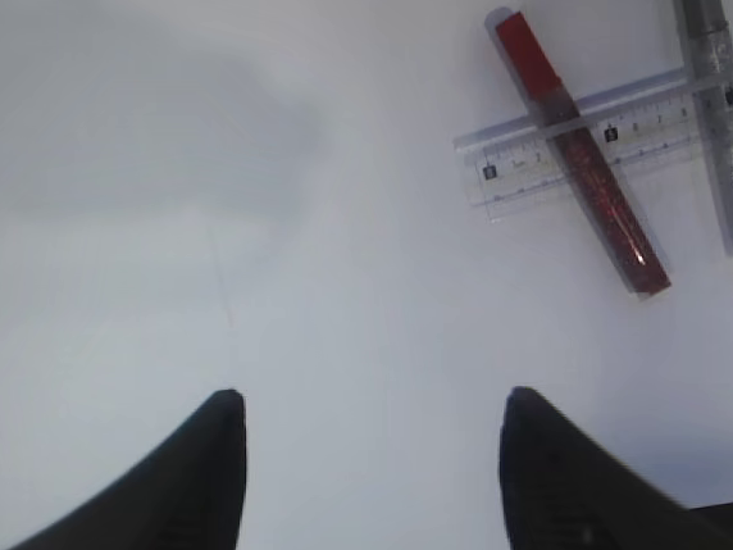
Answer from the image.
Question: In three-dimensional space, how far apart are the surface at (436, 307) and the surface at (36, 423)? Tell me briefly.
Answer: Best guess: 18.1 centimeters.

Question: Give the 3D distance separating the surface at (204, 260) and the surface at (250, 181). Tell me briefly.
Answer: 3.9 centimeters

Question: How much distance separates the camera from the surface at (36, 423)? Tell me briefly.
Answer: About 27.7 centimeters from the camera.

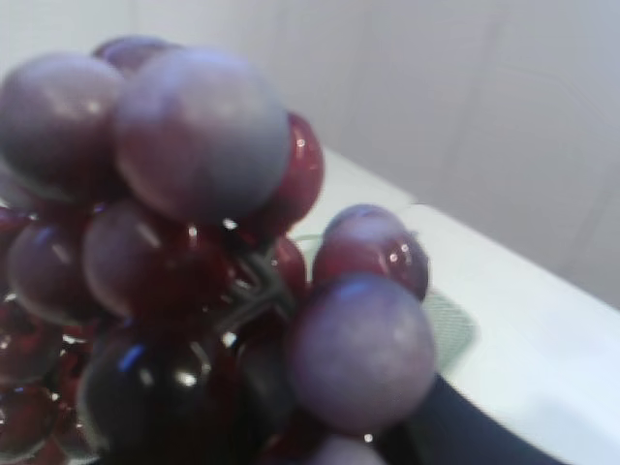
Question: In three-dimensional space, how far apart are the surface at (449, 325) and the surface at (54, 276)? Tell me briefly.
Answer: Best guess: 51.0 centimeters.

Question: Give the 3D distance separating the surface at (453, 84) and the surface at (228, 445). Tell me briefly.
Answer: 78.6 centimeters

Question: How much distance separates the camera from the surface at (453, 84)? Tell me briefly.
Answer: About 77.2 centimeters from the camera.

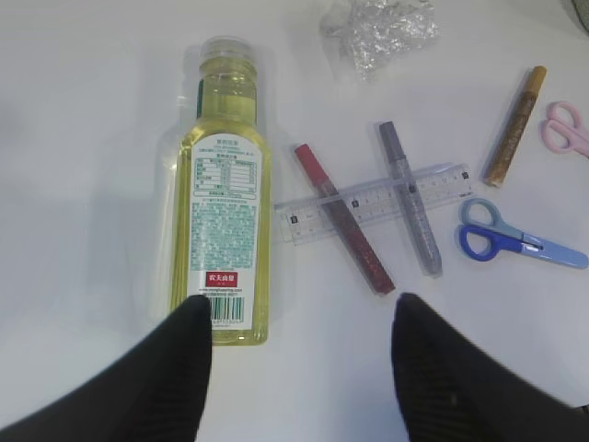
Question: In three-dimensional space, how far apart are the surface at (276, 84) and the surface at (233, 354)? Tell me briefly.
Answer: Best guess: 20.9 centimeters.

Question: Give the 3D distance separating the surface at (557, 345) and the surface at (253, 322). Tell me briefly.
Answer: 26.7 centimeters

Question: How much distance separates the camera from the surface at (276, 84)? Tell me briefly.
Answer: About 36.7 centimeters from the camera.

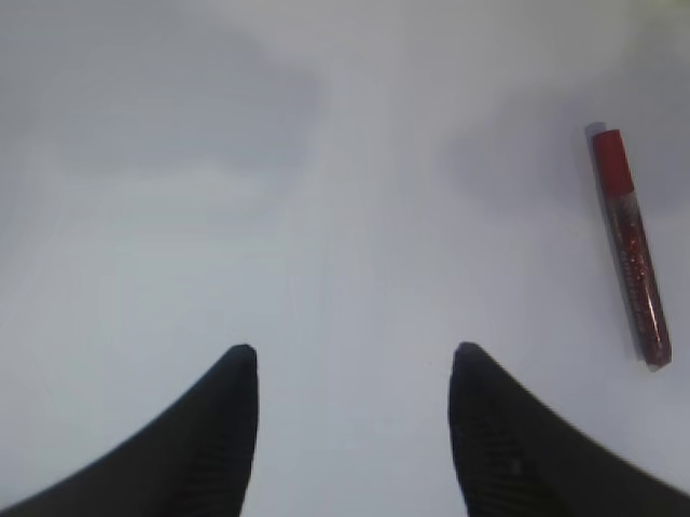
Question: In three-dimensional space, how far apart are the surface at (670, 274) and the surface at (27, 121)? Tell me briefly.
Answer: Best guess: 33.3 centimeters.

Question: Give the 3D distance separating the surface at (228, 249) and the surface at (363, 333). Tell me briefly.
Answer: 8.2 centimeters

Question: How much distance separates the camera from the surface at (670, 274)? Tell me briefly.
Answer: About 28.6 centimeters from the camera.

